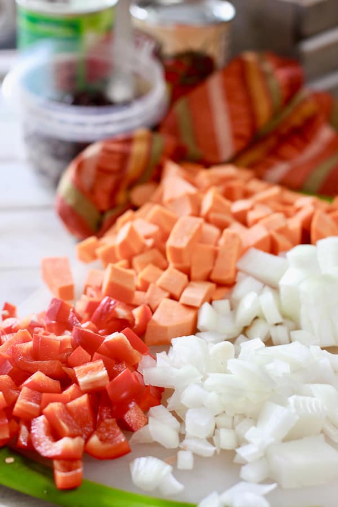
1. how big is the white onion piece @ 263,266 lengthwise
Answer in mm.
25
2. Need depth of the white onion piece @ 263,266 from the camera. Answer in mm.
595
3. Can I get the width of the white onion piece @ 263,266? Answer in mm.
15
4. Quick question, how long is the plastic container @ 78,121? Answer in mm.
95
5. Camera distance of the plastic container @ 78,121? Answer in mm.
679
